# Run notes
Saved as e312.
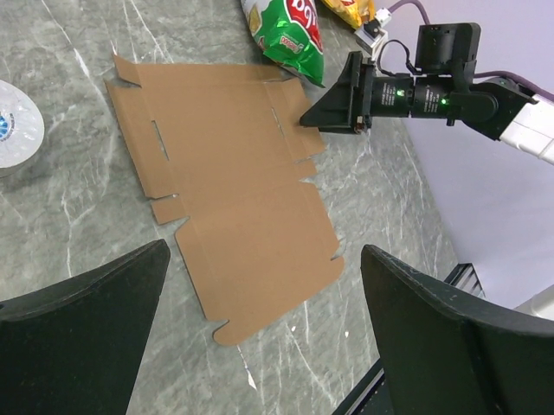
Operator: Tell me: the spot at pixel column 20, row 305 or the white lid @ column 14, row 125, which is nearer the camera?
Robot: the spot at pixel column 20, row 305
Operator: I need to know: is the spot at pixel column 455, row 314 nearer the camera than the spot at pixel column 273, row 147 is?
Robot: yes
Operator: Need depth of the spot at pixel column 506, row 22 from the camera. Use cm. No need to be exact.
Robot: roughly 62 cm
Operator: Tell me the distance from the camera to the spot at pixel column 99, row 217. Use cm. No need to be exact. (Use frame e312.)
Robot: roughly 34 cm
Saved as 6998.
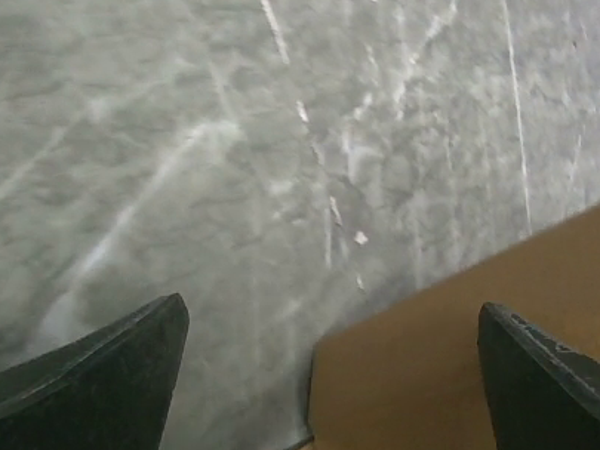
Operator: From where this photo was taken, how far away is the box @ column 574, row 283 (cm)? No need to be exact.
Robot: roughly 14 cm
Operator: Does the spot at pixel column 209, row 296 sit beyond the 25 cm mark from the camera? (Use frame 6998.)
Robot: no
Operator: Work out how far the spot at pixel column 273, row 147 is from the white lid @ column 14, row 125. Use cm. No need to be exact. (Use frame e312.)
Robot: roughly 32 cm
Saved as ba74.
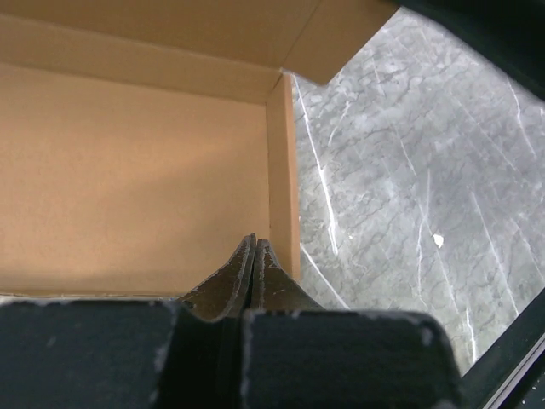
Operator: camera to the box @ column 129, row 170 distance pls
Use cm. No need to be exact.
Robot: roughly 19 cm
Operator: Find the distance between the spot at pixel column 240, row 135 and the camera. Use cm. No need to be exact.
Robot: roughly 22 cm
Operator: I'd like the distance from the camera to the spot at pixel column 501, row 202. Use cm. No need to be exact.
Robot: roughly 26 cm
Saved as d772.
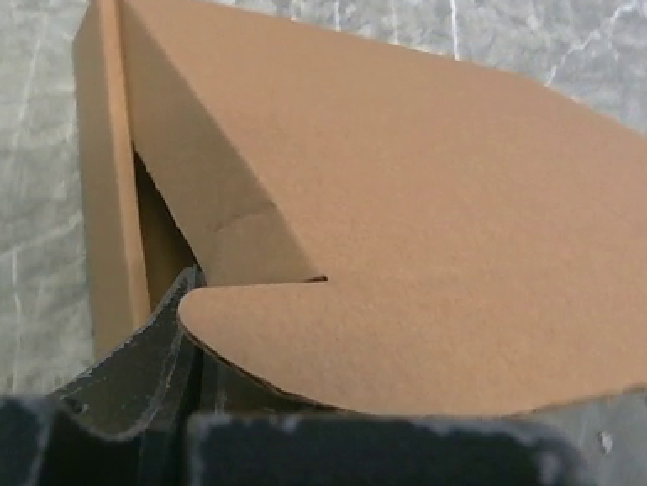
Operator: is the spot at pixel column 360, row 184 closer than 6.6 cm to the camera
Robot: no
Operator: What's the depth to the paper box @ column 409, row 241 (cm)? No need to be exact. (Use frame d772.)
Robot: roughly 12 cm
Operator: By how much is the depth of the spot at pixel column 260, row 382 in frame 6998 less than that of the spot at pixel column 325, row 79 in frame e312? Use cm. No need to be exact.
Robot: 43 cm
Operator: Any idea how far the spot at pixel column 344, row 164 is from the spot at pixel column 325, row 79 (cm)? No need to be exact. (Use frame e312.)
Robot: roughly 17 cm
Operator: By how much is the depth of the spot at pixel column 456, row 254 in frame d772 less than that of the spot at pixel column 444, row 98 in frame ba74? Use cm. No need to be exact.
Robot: 16 cm
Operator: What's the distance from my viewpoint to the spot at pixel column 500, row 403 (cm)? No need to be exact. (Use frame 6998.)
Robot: roughly 12 cm
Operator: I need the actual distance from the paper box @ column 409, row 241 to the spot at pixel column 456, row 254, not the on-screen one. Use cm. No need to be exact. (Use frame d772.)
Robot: roughly 1 cm
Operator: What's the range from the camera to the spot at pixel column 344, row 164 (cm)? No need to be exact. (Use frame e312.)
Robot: roughly 60 cm
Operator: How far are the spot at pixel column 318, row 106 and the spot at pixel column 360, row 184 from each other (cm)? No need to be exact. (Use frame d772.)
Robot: roughly 4 cm
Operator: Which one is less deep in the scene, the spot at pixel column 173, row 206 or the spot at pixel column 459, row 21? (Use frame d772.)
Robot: the spot at pixel column 173, row 206
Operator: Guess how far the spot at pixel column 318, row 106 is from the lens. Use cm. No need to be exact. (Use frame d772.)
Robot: roughly 16 cm
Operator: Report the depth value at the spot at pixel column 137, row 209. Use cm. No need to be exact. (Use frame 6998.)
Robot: roughly 18 cm
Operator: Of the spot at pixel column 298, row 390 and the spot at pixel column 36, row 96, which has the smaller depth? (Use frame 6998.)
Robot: the spot at pixel column 36, row 96
